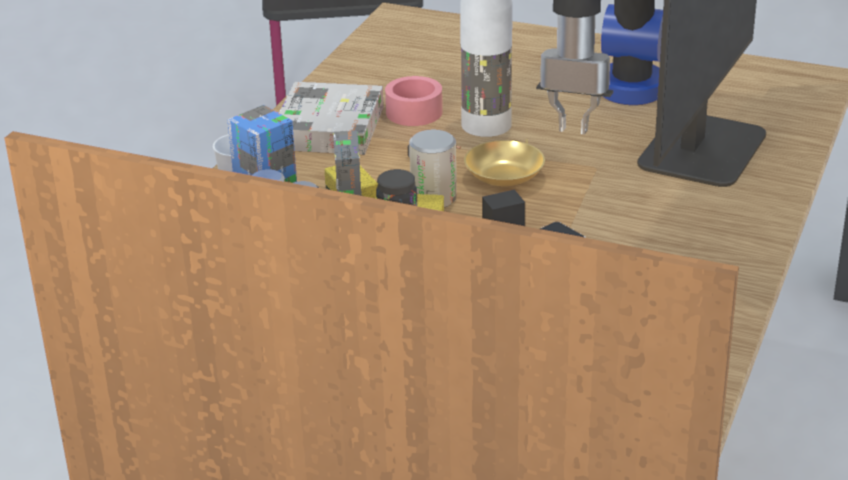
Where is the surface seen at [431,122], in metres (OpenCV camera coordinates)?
(0.013, -0.208, 2.731)

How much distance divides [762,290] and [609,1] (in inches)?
124.54

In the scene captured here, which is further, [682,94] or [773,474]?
[773,474]

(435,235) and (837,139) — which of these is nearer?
(435,235)

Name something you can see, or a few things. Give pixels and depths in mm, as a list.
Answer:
- can (434, 164): 2430 mm

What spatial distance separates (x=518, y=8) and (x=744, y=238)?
298.9 cm

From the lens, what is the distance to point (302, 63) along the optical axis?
16.193ft

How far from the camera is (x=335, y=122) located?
265.0cm

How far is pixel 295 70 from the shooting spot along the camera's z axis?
489.3 centimetres

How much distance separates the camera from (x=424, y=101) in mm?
2701

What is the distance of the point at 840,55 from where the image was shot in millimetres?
4892

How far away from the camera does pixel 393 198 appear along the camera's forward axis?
2.281 metres

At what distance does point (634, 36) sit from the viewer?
271.2 centimetres

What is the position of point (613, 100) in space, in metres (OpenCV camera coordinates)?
(0.341, -0.251, 2.774)

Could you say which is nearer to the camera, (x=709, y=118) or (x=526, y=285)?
(x=526, y=285)

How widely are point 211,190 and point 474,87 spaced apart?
783mm

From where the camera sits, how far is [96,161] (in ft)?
6.634

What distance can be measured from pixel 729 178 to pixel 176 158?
88.88 inches
